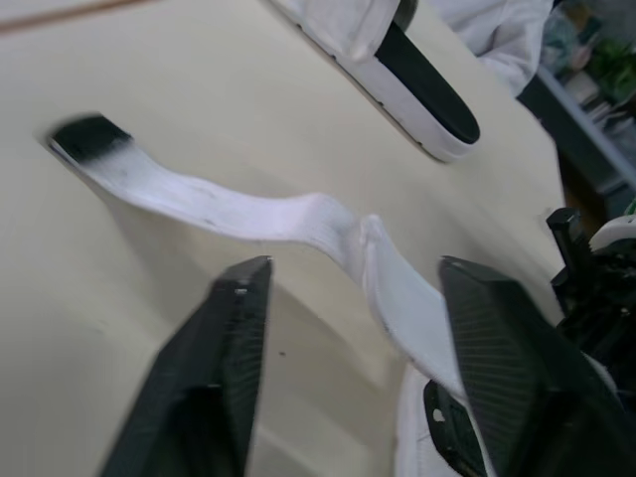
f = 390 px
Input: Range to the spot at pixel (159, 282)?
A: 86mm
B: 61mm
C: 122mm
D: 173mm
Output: C
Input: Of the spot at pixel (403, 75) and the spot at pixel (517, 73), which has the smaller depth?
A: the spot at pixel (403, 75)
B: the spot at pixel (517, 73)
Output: A
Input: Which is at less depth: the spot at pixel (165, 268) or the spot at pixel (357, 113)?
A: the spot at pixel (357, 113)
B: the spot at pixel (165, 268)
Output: B
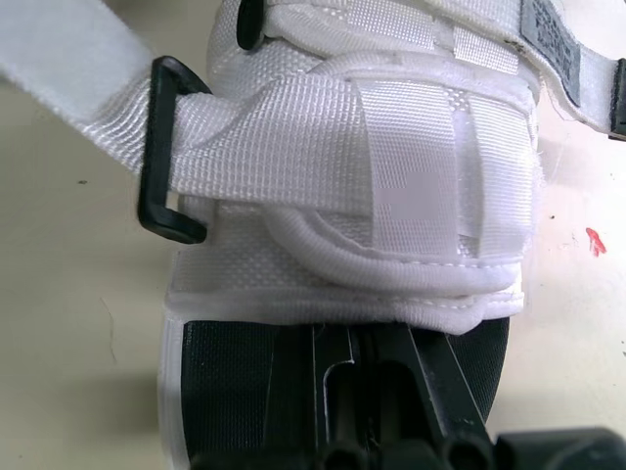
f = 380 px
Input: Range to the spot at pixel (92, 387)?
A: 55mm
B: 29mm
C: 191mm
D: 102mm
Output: D
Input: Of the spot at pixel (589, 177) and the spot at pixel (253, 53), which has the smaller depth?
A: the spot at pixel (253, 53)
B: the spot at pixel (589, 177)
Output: A
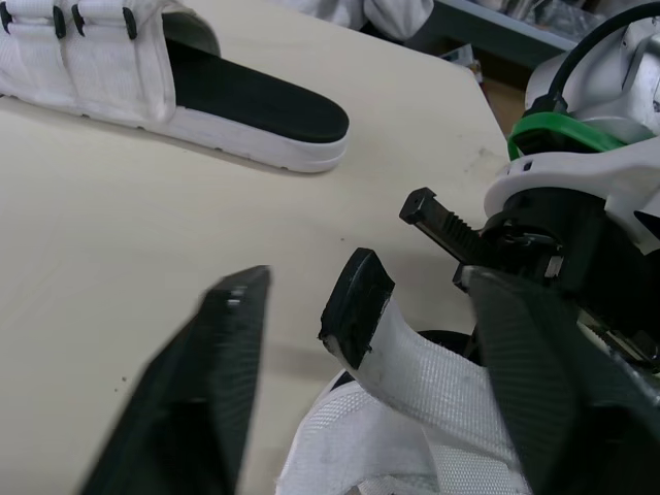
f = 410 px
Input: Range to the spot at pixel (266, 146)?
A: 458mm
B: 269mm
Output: B
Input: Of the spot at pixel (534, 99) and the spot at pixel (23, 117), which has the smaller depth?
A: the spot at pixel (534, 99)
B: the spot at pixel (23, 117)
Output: A
